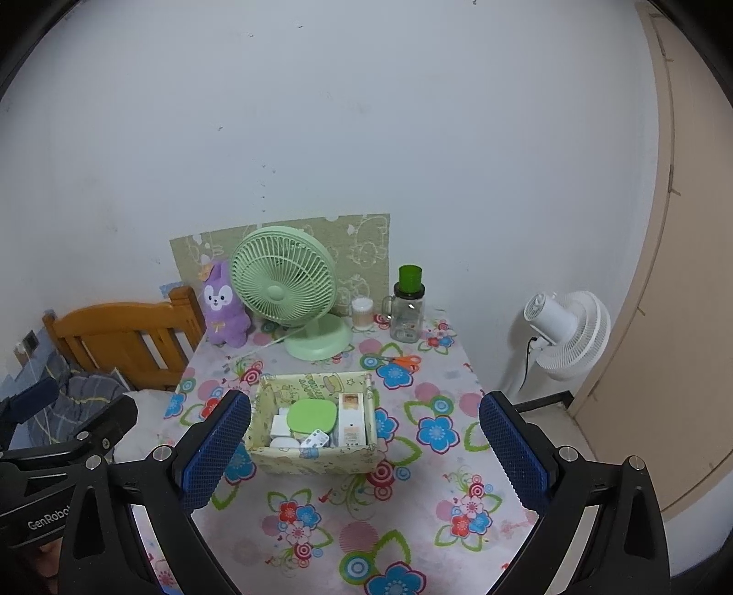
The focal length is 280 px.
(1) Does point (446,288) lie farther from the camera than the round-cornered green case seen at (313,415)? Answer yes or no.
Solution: yes
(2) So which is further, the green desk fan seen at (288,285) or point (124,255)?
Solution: It would be point (124,255).
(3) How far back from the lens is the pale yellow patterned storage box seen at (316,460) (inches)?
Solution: Roughly 14.5 in.
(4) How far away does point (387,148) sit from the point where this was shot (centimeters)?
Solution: Roughly 55.6 cm from the viewpoint.
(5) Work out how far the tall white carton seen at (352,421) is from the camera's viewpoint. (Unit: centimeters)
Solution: Approximately 44.2 cm.
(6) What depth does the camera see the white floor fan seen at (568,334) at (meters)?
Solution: Somewhere near 0.655 m.
